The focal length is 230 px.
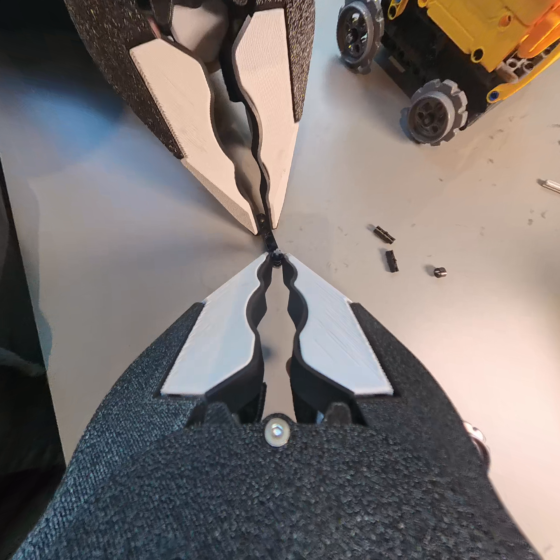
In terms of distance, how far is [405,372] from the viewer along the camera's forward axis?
6.9cm

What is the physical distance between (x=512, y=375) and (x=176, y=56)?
0.878 feet

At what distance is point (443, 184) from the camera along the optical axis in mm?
178

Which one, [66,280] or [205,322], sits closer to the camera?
[205,322]

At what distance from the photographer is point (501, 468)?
158 mm

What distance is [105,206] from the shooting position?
0.168m

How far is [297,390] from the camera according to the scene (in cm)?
7.9

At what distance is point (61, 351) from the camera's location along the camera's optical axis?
0.515ft

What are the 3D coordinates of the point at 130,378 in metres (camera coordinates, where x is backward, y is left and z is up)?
(-0.067, 0.042, -0.028)

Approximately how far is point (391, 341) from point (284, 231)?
0.113 m

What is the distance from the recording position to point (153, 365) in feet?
0.230

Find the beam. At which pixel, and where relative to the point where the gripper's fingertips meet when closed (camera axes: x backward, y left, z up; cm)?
(268,239), offset (-1.1, 0.8, 1.4)

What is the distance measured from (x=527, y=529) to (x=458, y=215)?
0.705 feet

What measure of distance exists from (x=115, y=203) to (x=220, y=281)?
0.095 meters

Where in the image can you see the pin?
[276,254]

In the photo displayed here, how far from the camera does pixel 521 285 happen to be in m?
0.171

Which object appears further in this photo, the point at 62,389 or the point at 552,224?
the point at 552,224

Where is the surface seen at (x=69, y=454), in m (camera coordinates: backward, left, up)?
(-0.150, 0.135, -0.112)
